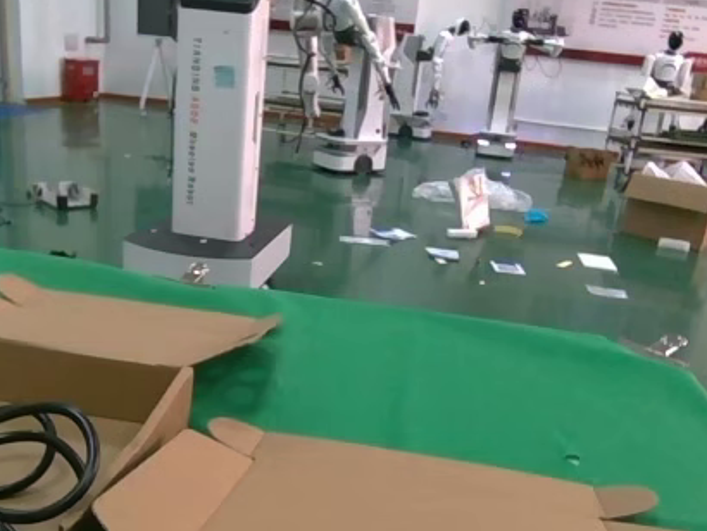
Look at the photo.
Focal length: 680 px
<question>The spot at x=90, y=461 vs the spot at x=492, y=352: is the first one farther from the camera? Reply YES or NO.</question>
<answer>NO.</answer>
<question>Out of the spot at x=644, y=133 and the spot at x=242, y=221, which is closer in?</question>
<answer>The spot at x=242, y=221.</answer>
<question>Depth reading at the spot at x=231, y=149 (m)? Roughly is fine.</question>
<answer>2.6 metres.</answer>
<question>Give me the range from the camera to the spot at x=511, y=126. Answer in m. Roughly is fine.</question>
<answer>6.7 metres.</answer>
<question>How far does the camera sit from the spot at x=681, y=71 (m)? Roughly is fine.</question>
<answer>6.0 metres.</answer>
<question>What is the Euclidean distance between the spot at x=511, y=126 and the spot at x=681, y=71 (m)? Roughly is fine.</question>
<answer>1.5 metres.</answer>
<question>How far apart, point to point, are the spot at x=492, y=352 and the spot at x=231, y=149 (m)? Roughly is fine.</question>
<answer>2.0 metres.</answer>
